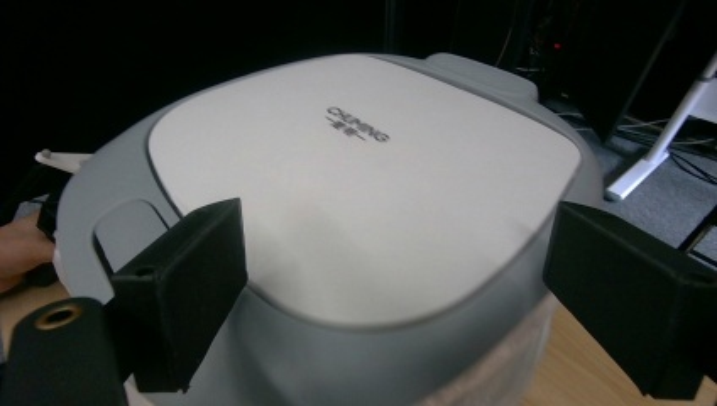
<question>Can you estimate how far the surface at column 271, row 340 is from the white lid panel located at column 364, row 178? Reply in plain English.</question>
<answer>The real-world distance between the white lid panel located at column 364, row 178 and the surface at column 271, row 340 is approximately 0.070m.</answer>
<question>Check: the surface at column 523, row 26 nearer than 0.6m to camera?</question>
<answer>No.</answer>
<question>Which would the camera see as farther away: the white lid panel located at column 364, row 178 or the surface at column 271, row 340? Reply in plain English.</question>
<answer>Between the white lid panel located at column 364, row 178 and the surface at column 271, row 340, the more distant from the lens is the white lid panel located at column 364, row 178.</answer>
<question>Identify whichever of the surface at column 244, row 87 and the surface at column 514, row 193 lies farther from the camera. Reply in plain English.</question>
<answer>Of the pair the surface at column 244, row 87 and the surface at column 514, row 193, the one farther out is the surface at column 244, row 87.</answer>
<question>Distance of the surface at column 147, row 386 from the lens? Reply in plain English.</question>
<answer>Measured from the camera, the surface at column 147, row 386 is 0.065m away.</answer>
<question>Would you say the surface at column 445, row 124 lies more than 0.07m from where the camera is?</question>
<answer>Yes.</answer>
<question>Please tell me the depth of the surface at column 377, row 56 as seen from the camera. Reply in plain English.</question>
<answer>From the look of it, the surface at column 377, row 56 is 0.229m from the camera.</answer>
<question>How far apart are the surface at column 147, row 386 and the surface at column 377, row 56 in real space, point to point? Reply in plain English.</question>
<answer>A straight line from the surface at column 147, row 386 to the surface at column 377, row 56 would be 0.212m long.</answer>
